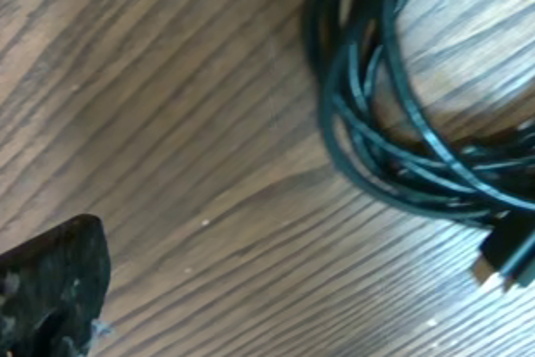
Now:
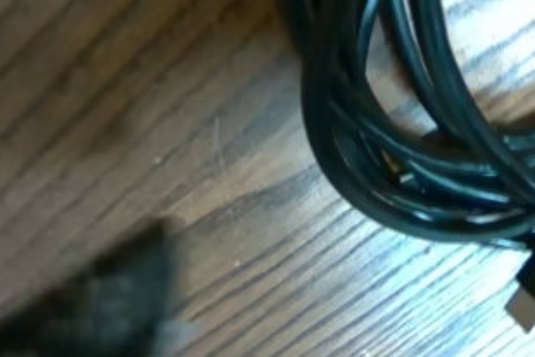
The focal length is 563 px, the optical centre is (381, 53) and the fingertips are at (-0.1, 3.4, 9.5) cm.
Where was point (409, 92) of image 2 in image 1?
[408, 111]
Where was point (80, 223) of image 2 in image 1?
[185, 186]
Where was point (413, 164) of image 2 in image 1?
[406, 163]
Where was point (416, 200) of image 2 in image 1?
[411, 187]
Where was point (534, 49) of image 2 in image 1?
[503, 82]
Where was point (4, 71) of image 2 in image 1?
[145, 84]
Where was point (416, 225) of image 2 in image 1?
[410, 205]
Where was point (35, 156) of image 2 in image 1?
[160, 140]
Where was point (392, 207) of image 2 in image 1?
[389, 189]
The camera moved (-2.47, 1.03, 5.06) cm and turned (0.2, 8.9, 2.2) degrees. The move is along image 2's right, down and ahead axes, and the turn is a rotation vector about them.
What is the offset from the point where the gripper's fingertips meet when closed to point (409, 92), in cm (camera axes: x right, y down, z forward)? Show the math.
In image 1: (408, 111)
Lens distortion: small
With the camera's turn undone = (408, 111) rotated by (-0.2, -8.9, -2.2) degrees = (323, 114)
Disparity in x = 323 − 409 = -86 px
Pixels from centre = 323 − 381 = -58 px
Depth = (focal length × move right − pixels from centre × move ahead) ÷ disparity = (563 × (-2.47) − (-58) × 5.06) ÷ (-86) = (-1390.61 − (-293.48)) ÷ (-86) = -1097.13 ÷ (-86) = 12.8 cm
Right of the camera = (x − centre x) × depth ÷ focal length = (409 − 381) × 12.8 ÷ 563 = 0.6 cm
Down from the camera = (y − centre y) × depth ÷ focal length = (92 − 53) × 12.8 ÷ 563 = 0.9 cm
Offset = (right, down, depth) − fingertips = (0.6, 0.9, 12.8) − (-0.1, 3.4, 9.5) = (0.7, -2.5, 3.3) cm
If I closed now, would that point be between the fingertips? no
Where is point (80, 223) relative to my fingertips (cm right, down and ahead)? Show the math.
In image 1: (185, 186)
Lens distortion: small
With the camera's turn undone = (185, 186) rotated by (-0.2, -8.9, -2.2) degrees = (86, 207)
Disparity in y = 207 − 223 = -16 px
Pixels from centre = 207 − 53 = 154 px
Depth = (focal length × move down − pixels from centre × move ahead) ÷ disparity = (563 × 1.03 − 154 × 5.06) ÷ (-16) = (579.89 − 779.24) ÷ (-16) = -199.35 ÷ (-16) = 12.5 cm
Right of the camera = (x − centre x) × depth ÷ focal length = (80 − 381) × 12.5 ÷ 563 = -6.7 cm
Down from the camera = (y − centre y) × depth ÷ focal length = (223 − 53) × 12.5 ÷ 563 = 3.8 cm
Offset = (right, down, depth) − fingertips = (-6.7, 3.8, 12.5) − (-0.1, 3.4, 9.5) = (-6.6, 0.4, 3.0) cm
If I closed now, would that point be between the fingertips? no
